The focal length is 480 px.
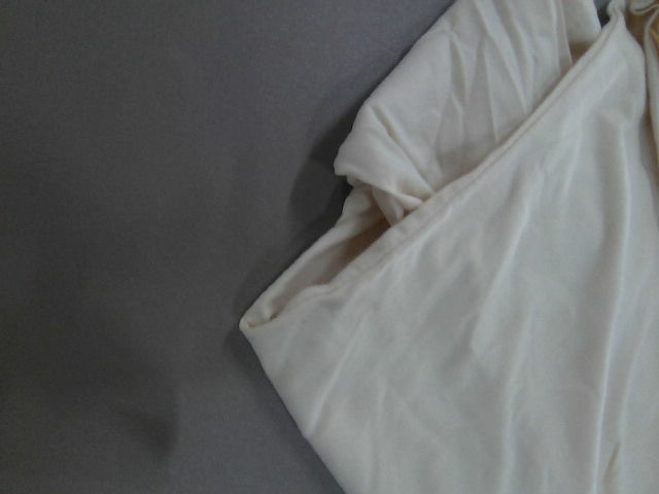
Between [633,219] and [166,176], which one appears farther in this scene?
[633,219]

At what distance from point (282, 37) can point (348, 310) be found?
100 millimetres

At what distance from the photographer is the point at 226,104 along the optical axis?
0.16 m

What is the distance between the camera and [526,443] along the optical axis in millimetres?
216

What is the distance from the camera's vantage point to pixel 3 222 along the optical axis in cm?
13.7

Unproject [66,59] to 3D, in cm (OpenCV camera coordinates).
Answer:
(-7.8, -5.7, 14.2)

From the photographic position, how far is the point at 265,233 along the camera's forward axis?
0.560 ft

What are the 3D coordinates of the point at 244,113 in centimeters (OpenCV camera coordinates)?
(-3.0, -4.7, 16.5)

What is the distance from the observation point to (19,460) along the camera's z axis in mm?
140

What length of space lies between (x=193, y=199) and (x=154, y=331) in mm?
45

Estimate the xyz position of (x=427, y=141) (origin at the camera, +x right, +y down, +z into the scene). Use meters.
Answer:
(0.038, -0.042, 0.184)

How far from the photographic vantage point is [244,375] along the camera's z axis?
0.556 feet

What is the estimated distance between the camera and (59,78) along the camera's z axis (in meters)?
0.14

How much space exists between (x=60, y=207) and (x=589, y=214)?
226 mm

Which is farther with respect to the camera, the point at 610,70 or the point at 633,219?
the point at 633,219

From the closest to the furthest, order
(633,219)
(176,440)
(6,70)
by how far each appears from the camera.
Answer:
1. (6,70)
2. (176,440)
3. (633,219)

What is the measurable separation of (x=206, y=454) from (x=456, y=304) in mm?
109

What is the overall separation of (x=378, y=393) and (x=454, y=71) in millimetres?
129

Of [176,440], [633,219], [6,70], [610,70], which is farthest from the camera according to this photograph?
[633,219]

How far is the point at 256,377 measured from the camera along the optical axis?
172 mm

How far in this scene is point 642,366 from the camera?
25.5 cm

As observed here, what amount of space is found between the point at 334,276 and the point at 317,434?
0.190 feet

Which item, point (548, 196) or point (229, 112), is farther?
point (548, 196)
